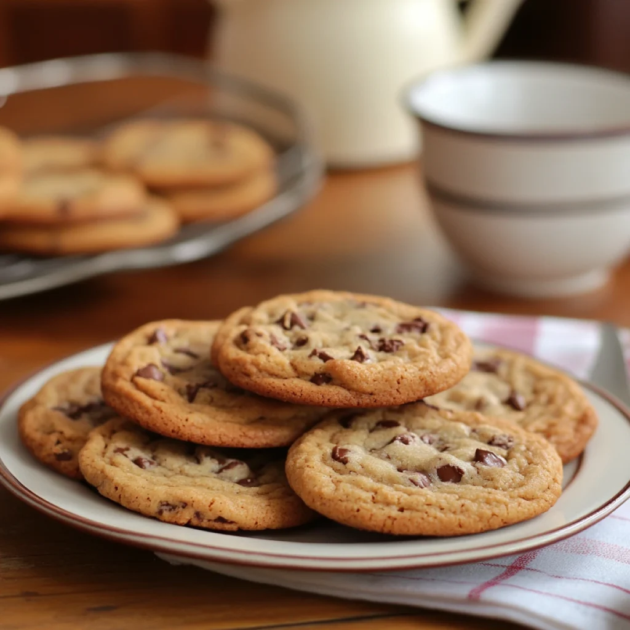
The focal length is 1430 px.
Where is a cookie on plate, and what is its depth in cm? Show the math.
Position in the image: (422, 472)
Edges: (287, 464), (560, 477)
Apparent size = sqrt((560 - 287)**2 + (477 - 464)**2) = 273 px
Actual size ~ 8.3 cm
Depth = focal length * actual size / apparent size = 1430 * 8.3 / 273 = 43.5 cm
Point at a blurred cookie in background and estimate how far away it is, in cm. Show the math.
Position in the image: (187, 152)
Edges: (104, 150), (272, 154)
Apparent size = sqrt((272 - 104)**2 + (154 - 150)**2) = 168 px
Actual size ~ 8.8 cm
Depth = focal length * actual size / apparent size = 1430 * 8.8 / 168 = 74.9 cm
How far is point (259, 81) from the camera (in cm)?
83.8
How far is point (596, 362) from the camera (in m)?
0.570
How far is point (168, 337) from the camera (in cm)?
50.3
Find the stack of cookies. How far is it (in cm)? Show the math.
Position in the image: (323, 405)
Edges: (23, 414), (592, 427)
Apparent size = sqrt((592 - 23)**2 + (427 - 414)**2) = 569 px
Actual size ~ 18.0 cm
Depth = focal length * actual size / apparent size = 1430 * 18.0 / 569 = 45.2 cm
